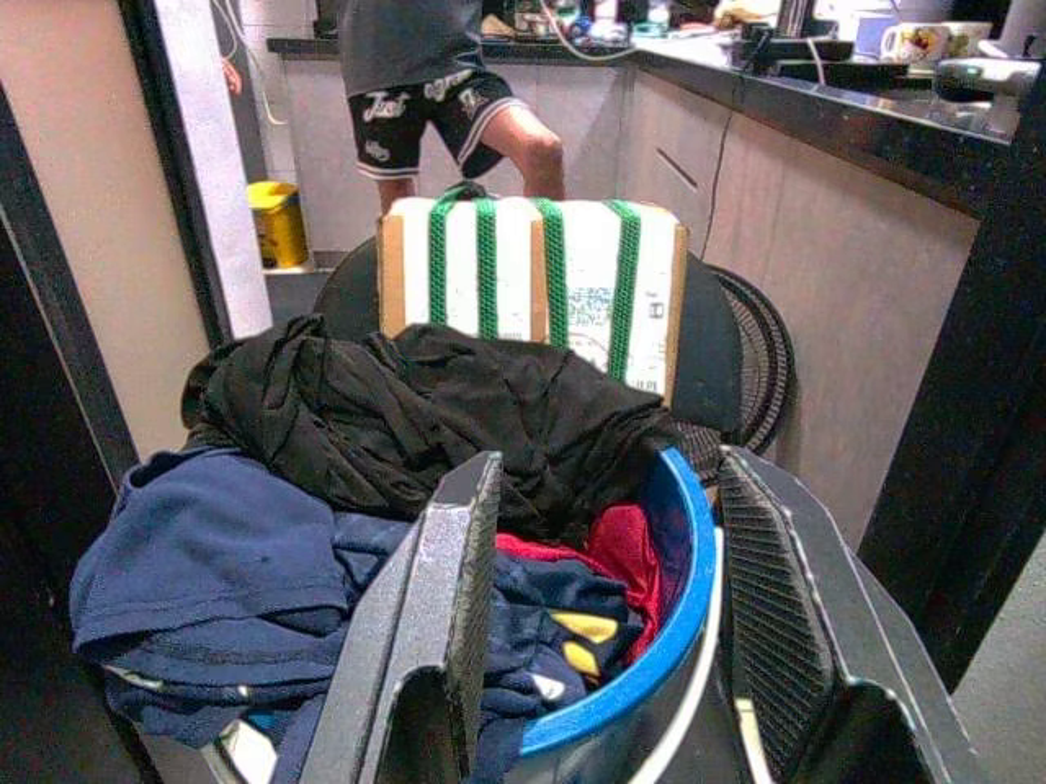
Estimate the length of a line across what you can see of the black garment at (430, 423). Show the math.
Real size ≈ 30.7 cm
Endpoints: (187, 386), (650, 458)
Apparent size = √((650 - 187)² + (458 - 386)²) = 469 px
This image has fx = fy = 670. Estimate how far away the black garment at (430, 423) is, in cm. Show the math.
Distance = focal length · real size / apparent size = 670 · 30.7 / 469 = 43.9 cm
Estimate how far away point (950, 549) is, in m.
0.520
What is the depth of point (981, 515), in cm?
49.2
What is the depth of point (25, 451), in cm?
49.5
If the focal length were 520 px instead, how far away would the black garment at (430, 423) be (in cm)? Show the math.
Distance = focal length · real size / apparent size = 520 · 30.7 / 469 = 34.0 cm
